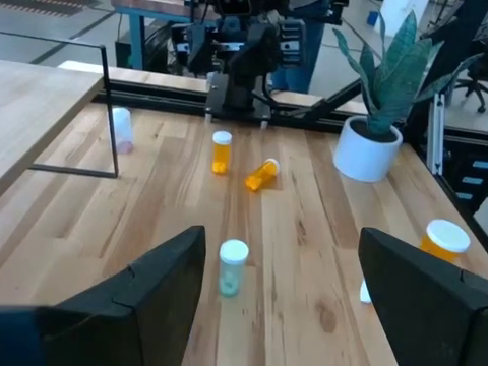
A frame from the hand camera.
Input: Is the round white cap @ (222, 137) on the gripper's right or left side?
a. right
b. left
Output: b
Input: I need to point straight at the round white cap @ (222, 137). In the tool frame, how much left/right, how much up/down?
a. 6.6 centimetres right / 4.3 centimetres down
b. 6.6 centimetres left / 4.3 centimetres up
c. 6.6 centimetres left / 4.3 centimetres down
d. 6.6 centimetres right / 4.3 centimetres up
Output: c
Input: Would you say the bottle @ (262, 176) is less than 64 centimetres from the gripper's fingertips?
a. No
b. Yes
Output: b
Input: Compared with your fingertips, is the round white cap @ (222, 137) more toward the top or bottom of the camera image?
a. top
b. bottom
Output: a
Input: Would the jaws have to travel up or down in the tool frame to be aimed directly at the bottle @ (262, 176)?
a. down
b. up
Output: a
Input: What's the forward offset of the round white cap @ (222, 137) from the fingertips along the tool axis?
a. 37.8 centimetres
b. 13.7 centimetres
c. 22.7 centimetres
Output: a
